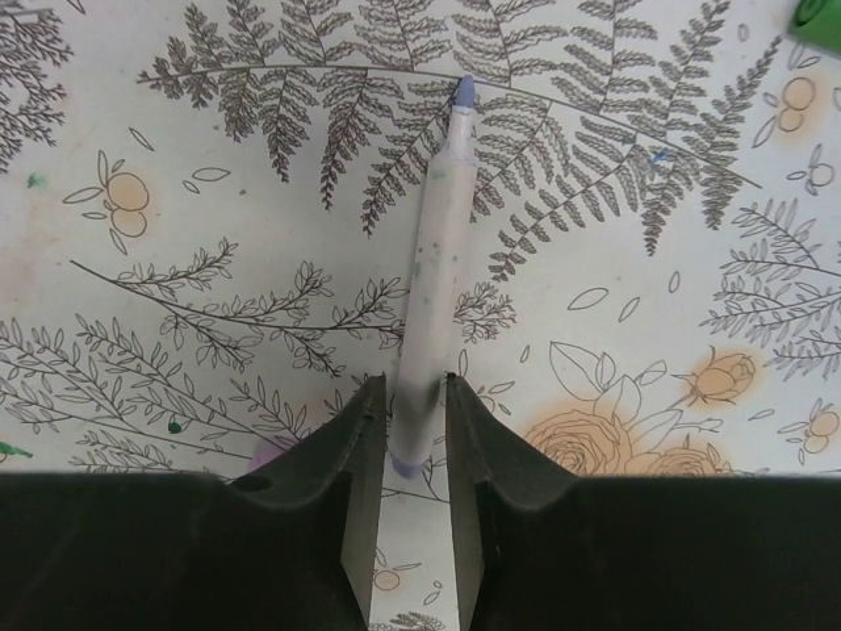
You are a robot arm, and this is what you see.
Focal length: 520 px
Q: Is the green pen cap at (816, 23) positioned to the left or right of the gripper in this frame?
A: Right
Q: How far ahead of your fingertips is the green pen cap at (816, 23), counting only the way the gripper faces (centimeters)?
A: 5.4 centimeters
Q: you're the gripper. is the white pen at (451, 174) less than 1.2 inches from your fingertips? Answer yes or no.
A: No
